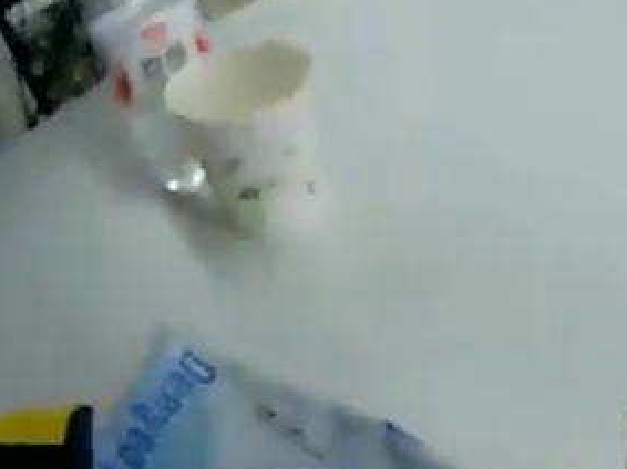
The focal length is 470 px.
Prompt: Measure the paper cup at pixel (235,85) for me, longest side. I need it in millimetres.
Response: The physical length of the paper cup at pixel (235,85) comes to roughly 93 millimetres.

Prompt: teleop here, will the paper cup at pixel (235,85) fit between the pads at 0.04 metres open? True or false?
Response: false

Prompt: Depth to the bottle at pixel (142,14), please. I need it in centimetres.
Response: The bottle at pixel (142,14) lies at roughly 19.5 centimetres from the camera.

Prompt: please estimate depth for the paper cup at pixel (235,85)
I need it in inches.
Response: The depth of the paper cup at pixel (235,85) is 8.8 inches.

